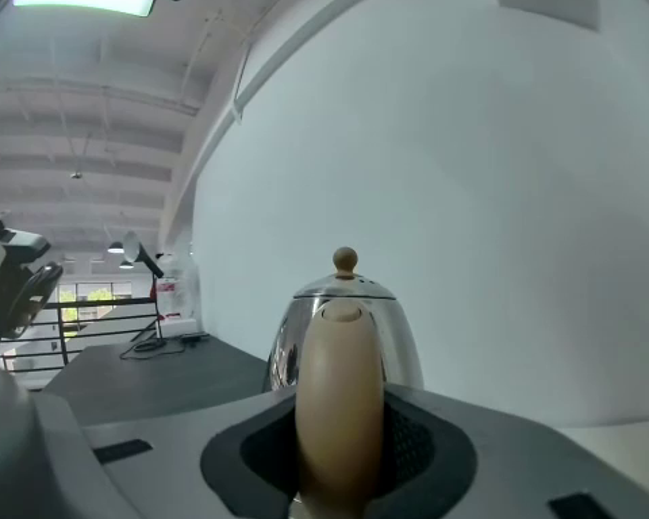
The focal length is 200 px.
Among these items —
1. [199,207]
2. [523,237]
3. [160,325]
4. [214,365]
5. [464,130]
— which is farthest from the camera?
[199,207]

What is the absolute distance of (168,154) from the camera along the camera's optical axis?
3133 mm

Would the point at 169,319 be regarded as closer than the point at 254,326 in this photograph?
No

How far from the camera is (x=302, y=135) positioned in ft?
2.016

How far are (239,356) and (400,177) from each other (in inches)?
32.76

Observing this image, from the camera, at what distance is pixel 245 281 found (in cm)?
81.7

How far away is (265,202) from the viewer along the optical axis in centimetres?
73.7

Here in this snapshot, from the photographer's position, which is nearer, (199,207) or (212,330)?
(212,330)

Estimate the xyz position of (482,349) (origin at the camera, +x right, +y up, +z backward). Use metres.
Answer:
(0.242, -0.135, -0.244)

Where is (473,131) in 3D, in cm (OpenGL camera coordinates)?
(25.1, 22.7, -27.3)

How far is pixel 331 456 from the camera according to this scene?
0.062 metres

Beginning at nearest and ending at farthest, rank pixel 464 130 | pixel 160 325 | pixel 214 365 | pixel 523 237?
pixel 523 237
pixel 464 130
pixel 214 365
pixel 160 325

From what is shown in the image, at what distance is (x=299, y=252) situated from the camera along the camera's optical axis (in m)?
0.574

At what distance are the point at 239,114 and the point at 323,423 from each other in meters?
1.476

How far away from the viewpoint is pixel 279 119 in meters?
0.739

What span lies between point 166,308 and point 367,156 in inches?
58.55

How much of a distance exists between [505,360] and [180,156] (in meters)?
4.345

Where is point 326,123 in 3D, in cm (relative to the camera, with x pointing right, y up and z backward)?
(0.2, 39.4, -54.0)

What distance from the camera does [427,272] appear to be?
322 millimetres

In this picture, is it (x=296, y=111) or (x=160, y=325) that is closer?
(x=296, y=111)

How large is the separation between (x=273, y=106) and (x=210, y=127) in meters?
1.099

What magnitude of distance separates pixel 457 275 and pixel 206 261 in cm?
143.4

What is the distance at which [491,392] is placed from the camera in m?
0.220
